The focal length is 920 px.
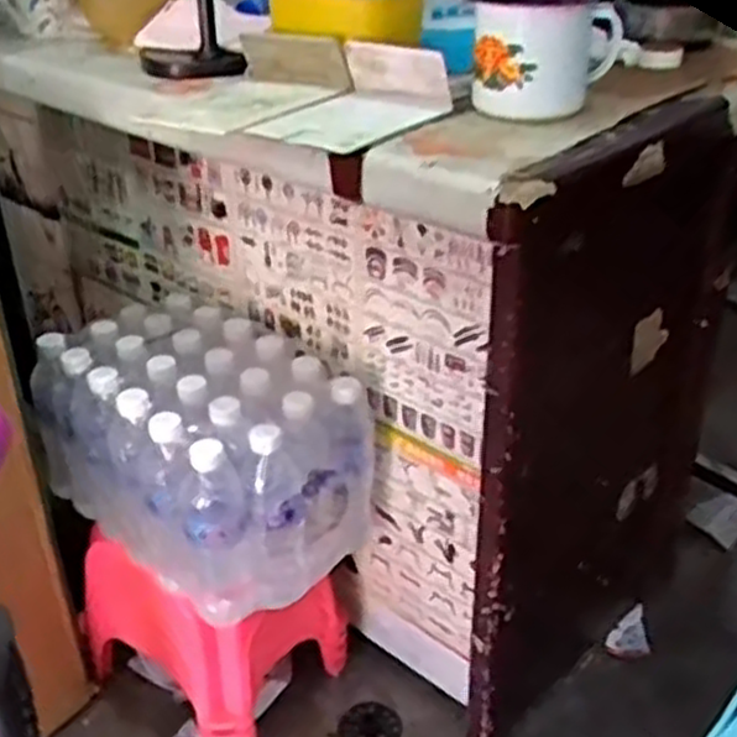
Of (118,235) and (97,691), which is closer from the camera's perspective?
(97,691)

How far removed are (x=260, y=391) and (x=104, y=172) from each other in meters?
0.469

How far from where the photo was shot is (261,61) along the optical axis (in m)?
0.893

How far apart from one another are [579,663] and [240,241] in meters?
0.721

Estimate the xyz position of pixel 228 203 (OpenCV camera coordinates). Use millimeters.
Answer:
(-165, -194, 1084)

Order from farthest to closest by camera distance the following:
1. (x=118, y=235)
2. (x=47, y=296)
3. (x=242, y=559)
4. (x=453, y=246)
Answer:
1. (x=47, y=296)
2. (x=118, y=235)
3. (x=242, y=559)
4. (x=453, y=246)

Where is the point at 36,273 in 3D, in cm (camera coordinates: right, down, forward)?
(-55.4, -15.8, 153.5)

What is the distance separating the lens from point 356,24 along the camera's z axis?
0.853 metres

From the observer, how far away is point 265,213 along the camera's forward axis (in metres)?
1.042

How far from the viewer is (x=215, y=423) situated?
3.045ft

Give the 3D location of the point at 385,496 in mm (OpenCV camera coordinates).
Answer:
(20, 154, 1110)

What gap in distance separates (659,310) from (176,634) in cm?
64.5

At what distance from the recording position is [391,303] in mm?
953

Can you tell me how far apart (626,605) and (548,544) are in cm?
22.2

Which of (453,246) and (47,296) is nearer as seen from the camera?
(453,246)

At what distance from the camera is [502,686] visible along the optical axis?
3.908 feet

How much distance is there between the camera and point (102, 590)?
1.127m

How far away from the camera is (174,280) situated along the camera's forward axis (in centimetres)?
123.8

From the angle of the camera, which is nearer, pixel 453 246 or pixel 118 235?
pixel 453 246

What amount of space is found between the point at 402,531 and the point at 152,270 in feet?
1.638

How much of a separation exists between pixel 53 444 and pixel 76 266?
41.0cm

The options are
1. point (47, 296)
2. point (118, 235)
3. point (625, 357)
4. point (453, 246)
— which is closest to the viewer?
point (453, 246)

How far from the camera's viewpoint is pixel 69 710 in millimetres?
1135
